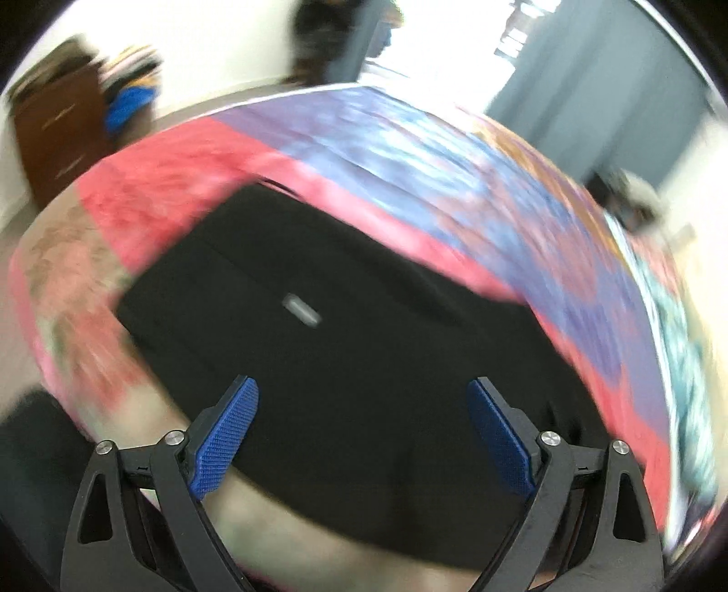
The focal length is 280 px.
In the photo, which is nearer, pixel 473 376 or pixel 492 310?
pixel 473 376

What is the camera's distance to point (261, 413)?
0.471 ft

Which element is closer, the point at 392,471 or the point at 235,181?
the point at 392,471

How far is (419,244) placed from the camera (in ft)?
0.984

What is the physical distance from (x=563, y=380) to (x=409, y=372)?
18.5 cm

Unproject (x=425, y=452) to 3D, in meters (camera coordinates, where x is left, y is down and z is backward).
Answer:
(-0.042, 0.096, -0.157)

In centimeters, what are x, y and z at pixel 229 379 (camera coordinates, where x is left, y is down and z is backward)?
(7.6, 4.6, -14.8)

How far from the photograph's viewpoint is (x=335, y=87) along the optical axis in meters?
0.575

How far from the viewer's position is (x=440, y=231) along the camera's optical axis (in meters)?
0.330

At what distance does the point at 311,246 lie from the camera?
0.718 ft

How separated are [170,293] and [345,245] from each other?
0.467 feet

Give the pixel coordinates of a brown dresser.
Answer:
(59, 137)

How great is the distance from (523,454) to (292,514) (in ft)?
0.419

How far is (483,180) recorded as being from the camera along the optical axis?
0.494 meters

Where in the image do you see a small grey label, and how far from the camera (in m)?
[301, 311], 0.188 m

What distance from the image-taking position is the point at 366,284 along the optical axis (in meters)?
0.220

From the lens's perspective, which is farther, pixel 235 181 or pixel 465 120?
pixel 465 120

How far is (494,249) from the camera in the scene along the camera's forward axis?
0.351 m

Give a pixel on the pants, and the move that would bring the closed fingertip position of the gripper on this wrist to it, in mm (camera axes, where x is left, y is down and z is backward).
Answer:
(346, 364), offset (8, 6, -46)

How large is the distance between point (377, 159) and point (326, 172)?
107 millimetres
